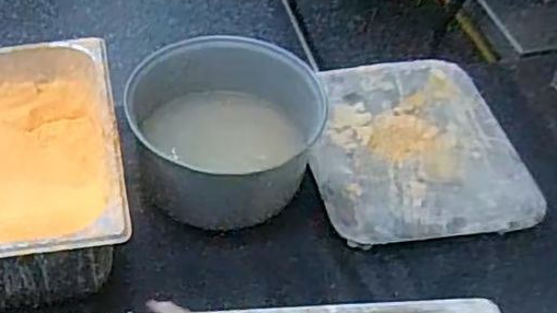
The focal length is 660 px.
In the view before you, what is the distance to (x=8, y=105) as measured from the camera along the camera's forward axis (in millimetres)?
822

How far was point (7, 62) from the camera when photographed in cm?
79.4

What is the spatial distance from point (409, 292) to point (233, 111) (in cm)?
30.1

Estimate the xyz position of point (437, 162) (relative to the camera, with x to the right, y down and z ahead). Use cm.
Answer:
(19.1, 1.1, 90.2)

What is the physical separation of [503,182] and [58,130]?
55.8 centimetres

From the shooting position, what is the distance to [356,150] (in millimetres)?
894

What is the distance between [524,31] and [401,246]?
0.490m

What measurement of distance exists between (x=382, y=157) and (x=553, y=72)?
313 millimetres

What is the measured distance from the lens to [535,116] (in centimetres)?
102.6

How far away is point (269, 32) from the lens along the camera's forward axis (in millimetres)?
2417

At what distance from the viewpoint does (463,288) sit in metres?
0.802

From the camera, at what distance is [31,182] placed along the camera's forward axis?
82.9cm

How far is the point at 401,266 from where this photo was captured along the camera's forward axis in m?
0.799

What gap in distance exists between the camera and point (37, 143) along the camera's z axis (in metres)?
0.847

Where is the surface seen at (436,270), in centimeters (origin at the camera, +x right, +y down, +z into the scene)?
(17.3, 13.3, 80.2)

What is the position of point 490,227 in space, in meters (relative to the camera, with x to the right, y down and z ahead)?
(0.233, 0.084, 0.822)
